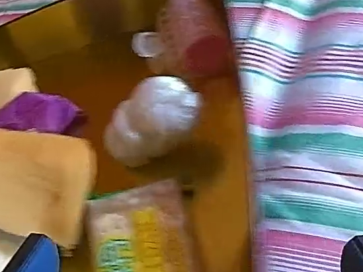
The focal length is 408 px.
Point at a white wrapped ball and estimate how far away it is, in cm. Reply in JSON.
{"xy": [151, 116], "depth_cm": 22.3}
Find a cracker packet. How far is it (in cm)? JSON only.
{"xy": [148, 271], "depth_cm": 17.2}
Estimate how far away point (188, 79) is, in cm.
28.6
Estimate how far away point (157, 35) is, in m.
0.288
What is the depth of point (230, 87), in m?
0.270
